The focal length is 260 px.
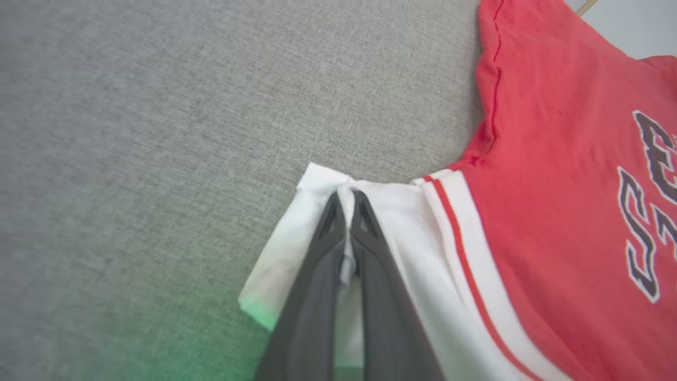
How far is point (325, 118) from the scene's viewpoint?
11.2 centimetres

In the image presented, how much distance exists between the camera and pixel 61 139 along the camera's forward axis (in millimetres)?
85

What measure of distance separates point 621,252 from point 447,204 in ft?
0.34

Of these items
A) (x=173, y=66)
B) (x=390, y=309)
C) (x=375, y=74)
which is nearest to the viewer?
(x=390, y=309)

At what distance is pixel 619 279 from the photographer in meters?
0.12

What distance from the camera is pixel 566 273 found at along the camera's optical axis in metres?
0.11

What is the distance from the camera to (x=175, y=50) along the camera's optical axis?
10.7 centimetres

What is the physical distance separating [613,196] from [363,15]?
0.17m

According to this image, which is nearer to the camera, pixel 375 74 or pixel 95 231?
pixel 95 231

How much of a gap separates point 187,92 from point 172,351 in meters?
0.09

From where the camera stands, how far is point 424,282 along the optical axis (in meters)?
0.09

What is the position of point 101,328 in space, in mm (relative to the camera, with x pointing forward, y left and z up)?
(72, 69, -44)

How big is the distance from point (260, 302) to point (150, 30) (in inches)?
4.76

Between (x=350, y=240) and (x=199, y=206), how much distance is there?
53 millimetres

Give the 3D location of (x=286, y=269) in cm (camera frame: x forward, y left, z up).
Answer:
(8.7, 1.7, -3.0)

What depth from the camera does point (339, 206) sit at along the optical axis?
0.09 meters

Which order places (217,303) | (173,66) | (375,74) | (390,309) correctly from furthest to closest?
(375,74)
(173,66)
(217,303)
(390,309)

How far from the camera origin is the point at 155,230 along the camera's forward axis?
0.273 ft

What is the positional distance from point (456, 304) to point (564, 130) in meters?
0.12

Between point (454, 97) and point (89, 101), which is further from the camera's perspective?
point (454, 97)

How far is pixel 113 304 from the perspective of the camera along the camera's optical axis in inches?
2.93

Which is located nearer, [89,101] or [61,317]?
[61,317]

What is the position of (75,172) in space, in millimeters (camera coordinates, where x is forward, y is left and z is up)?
(83, 87, 2)
